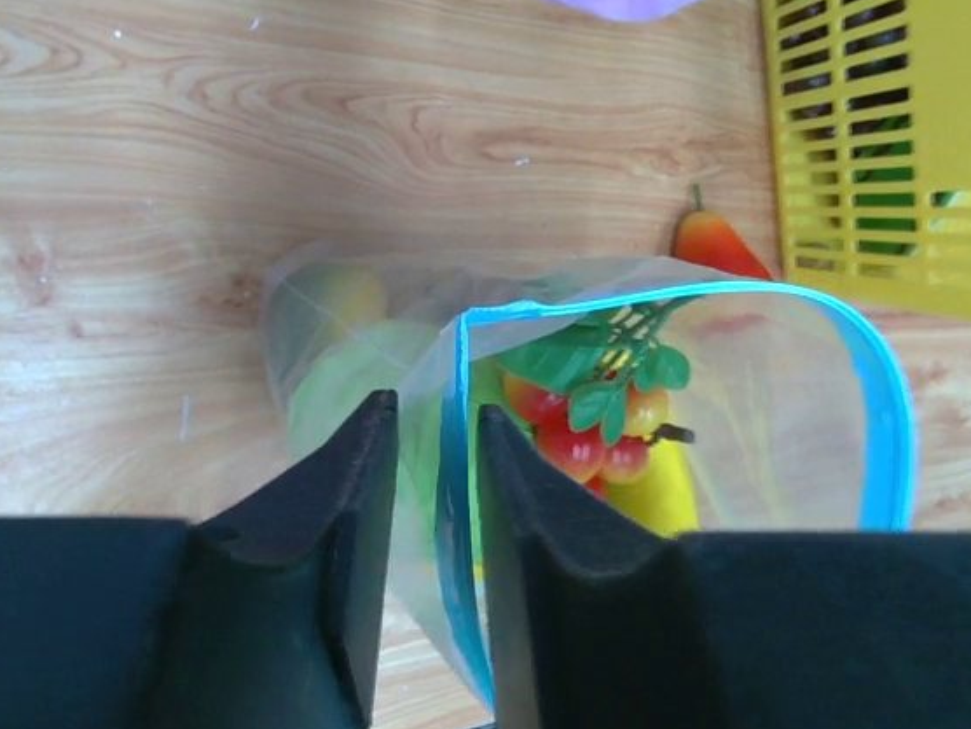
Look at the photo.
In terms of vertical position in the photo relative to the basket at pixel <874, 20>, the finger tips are further down.
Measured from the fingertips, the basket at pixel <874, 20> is 40.1 cm away.
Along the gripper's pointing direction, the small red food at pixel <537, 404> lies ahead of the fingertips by 5.0 cm.
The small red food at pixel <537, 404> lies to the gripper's right.
